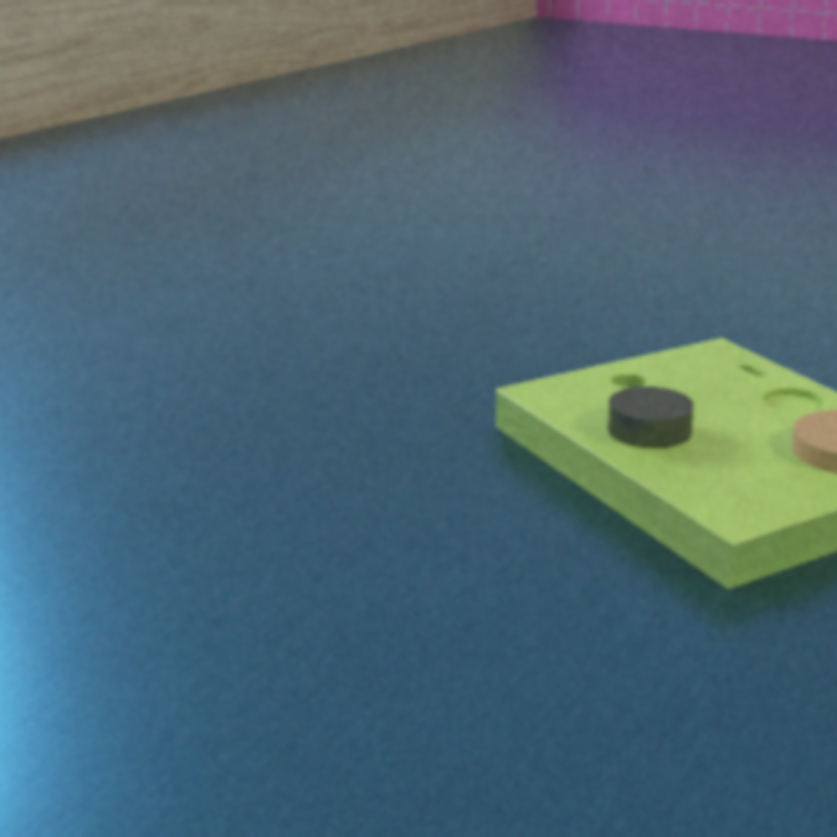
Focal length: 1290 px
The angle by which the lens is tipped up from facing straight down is 66°.
